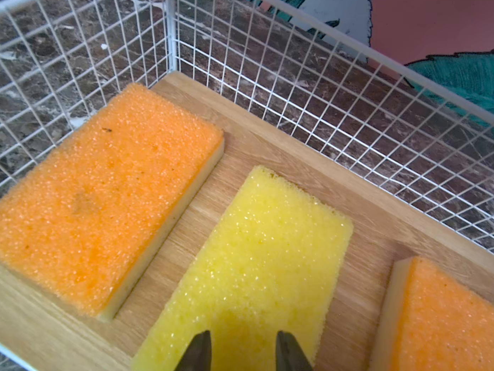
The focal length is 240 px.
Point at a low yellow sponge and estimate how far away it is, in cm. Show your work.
Location: (257, 284)
Opposite edges: (190, 265), (318, 344)
Size in pixels = sqrt((318 - 190)^2 + (344 - 265)^2) = 150 px
Actual size: about 6.9 cm
Distance = focal length * actual size / size in pixels = 240 * 6.9 / 150 = 11.0 cm
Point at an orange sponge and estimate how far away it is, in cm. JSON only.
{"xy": [77, 228], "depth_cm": 11.2}
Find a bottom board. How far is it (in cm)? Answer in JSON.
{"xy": [79, 351], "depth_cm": 10.9}
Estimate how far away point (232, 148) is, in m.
0.174
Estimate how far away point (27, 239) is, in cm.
10.6
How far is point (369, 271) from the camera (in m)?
0.153
